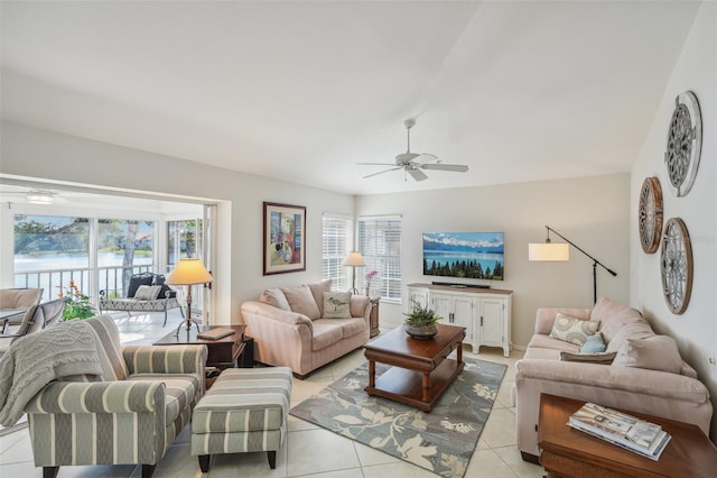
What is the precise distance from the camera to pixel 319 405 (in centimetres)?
294

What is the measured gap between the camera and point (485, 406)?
293 cm

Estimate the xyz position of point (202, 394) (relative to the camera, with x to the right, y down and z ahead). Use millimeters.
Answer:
(-1317, 1308, 2645)

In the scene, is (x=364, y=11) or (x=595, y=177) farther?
(x=595, y=177)

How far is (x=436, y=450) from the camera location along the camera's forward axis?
231 centimetres

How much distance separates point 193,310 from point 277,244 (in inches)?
94.7

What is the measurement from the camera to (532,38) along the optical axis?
2158mm

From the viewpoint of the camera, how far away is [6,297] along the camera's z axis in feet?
12.5

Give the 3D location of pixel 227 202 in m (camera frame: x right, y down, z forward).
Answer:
(-1.62, -0.45, 3.90)

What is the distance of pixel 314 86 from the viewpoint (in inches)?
99.6

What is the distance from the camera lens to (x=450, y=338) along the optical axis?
132 inches

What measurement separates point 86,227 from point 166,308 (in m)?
1.97

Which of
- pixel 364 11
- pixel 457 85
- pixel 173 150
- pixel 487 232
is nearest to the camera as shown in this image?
pixel 364 11

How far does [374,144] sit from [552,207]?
2658 millimetres

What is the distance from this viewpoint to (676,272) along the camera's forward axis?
2.18 m

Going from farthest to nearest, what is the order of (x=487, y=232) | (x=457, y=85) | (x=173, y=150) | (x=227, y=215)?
(x=487, y=232), (x=227, y=215), (x=173, y=150), (x=457, y=85)

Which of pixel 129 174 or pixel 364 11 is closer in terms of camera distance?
pixel 364 11

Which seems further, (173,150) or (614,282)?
(614,282)

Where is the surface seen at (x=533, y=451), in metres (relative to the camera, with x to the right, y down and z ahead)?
(1.21, 1.46, 2.16)

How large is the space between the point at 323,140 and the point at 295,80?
112 centimetres

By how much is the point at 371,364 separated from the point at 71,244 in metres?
5.44

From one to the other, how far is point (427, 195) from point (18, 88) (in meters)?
4.68

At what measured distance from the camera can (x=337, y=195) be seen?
5645mm
